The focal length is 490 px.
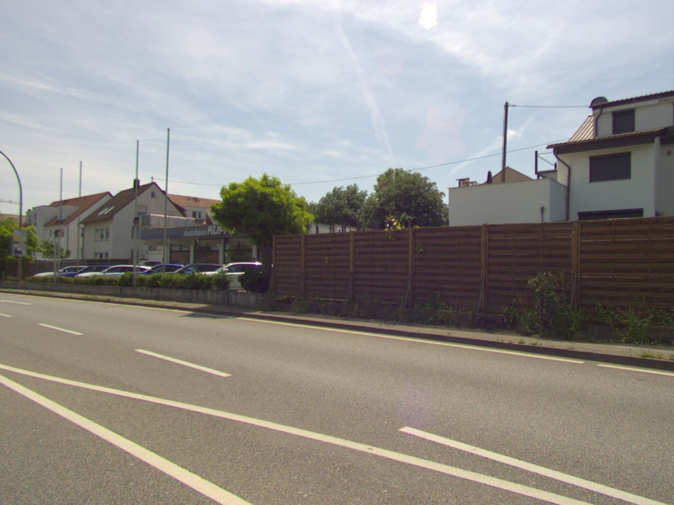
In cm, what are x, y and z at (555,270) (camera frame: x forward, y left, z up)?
(911, -416, -33)

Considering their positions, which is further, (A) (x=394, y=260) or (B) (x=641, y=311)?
(A) (x=394, y=260)

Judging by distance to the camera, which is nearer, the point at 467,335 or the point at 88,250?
the point at 467,335

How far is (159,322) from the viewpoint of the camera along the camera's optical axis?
1337 cm

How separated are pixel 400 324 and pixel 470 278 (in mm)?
1774

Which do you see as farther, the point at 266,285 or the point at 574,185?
the point at 574,185

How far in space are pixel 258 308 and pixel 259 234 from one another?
2634mm

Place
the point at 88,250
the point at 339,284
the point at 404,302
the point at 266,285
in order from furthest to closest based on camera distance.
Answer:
the point at 88,250 → the point at 266,285 → the point at 339,284 → the point at 404,302

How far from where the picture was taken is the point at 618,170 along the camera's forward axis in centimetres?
2103

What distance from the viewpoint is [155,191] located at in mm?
62831

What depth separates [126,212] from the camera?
60.4 metres

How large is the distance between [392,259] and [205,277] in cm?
895

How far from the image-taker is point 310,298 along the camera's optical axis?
551 inches

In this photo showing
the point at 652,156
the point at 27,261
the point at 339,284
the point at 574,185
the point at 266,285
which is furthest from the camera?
the point at 27,261

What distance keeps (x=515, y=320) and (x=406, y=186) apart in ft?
153

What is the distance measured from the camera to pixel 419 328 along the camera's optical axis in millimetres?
9962

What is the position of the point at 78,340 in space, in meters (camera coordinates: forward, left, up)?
(10.16, 5.09, -1.70)

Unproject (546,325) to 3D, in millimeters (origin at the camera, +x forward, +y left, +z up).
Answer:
(8875, -3890, -1310)

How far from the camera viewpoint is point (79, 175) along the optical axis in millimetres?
29043

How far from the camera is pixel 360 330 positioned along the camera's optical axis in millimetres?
10392

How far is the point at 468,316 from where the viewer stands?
10.0 meters

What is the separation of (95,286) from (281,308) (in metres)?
15.2

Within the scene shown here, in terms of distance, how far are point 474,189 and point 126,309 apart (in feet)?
51.0
